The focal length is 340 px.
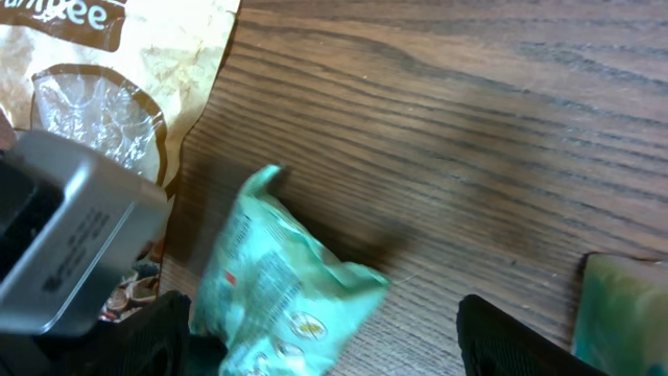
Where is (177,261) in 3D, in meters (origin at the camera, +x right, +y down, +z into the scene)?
(-0.088, 0.043, 0.194)

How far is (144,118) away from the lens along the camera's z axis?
0.164m

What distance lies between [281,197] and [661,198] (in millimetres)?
137

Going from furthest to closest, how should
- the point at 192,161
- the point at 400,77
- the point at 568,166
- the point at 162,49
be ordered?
1. the point at 192,161
2. the point at 162,49
3. the point at 400,77
4. the point at 568,166

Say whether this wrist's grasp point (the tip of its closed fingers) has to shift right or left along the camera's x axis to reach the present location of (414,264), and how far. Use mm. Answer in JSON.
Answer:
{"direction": "right", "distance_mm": 34}

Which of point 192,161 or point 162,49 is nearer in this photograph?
point 162,49

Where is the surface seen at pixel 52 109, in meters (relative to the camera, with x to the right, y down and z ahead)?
(-0.136, -0.038, 0.163)

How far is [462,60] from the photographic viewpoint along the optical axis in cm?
12.2

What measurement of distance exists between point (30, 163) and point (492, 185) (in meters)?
0.135

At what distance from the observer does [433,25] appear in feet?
0.412

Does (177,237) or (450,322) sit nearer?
(450,322)

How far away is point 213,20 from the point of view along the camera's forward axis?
0.157m

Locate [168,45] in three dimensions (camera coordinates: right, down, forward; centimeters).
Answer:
(-7.6, -6.5, 15.6)

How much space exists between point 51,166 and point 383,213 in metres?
0.107

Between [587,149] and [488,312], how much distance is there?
0.068 metres

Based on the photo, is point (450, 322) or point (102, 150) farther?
point (102, 150)

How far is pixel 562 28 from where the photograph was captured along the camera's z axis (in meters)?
0.109

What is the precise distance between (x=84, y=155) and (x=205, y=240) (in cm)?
11.1

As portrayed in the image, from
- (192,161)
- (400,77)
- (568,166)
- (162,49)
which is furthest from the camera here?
(192,161)

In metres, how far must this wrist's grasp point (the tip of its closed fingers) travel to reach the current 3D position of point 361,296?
0.026

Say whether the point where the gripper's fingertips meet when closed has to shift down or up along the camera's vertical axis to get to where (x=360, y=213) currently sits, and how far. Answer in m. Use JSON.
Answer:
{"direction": "up", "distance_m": 0.023}

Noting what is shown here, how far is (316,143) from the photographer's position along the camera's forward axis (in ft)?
0.492

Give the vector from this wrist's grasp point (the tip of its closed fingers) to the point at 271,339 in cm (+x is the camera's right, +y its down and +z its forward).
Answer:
(-2.2, 2.4, 3.4)

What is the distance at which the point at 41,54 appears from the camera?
154 mm

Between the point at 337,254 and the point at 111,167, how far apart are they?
0.310ft

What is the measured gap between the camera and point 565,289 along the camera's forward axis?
114 millimetres

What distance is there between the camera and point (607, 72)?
4.13 inches
